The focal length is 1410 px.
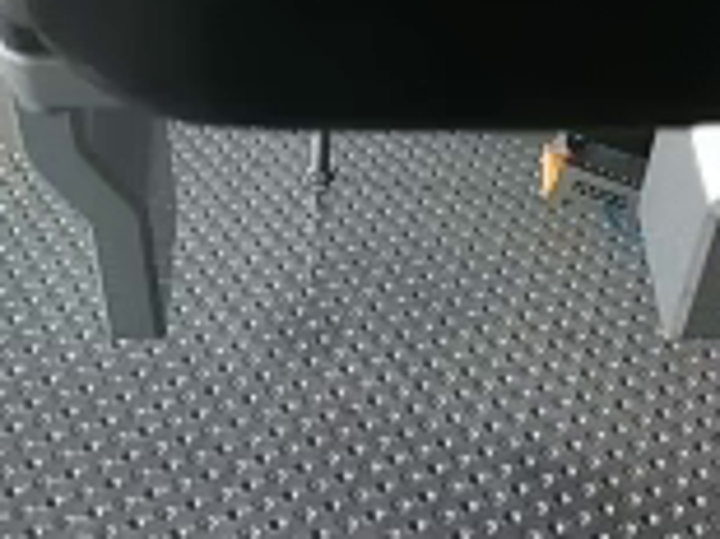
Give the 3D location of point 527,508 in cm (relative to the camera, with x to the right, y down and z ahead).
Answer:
(7.7, 11.0, 65.6)

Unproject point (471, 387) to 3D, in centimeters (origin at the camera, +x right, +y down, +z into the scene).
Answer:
(5.7, 6.1, 72.6)

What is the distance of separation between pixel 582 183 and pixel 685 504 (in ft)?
0.523

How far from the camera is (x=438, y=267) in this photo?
0.818m

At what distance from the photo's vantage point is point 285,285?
79.2 cm

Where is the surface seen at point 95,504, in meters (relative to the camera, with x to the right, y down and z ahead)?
(-0.120, 0.106, 0.638)

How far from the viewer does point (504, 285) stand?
2.647 ft

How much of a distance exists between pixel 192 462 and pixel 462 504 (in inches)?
5.01

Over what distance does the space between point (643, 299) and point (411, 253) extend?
135 millimetres

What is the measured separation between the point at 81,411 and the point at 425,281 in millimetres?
217

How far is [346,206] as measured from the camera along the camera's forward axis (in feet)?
2.843

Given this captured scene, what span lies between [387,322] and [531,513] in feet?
0.516

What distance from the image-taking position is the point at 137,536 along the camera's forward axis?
623 millimetres

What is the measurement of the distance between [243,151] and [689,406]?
1.125 feet

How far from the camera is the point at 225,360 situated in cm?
73.1

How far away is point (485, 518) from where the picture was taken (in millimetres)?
648

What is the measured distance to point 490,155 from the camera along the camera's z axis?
3.067 ft

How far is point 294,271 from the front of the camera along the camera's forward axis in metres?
0.804
